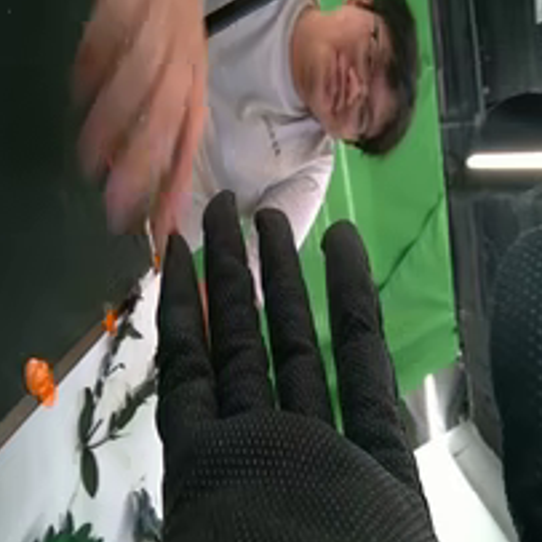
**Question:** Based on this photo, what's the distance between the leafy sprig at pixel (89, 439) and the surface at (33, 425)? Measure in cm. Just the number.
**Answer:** 4.0

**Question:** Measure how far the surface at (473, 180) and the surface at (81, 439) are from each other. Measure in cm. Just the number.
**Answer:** 229.3

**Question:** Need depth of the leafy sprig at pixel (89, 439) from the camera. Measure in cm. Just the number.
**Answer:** 20.9

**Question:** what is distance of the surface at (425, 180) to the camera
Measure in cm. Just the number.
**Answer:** 126.6

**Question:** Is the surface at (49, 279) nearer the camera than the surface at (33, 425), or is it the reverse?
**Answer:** surface at (33, 425)

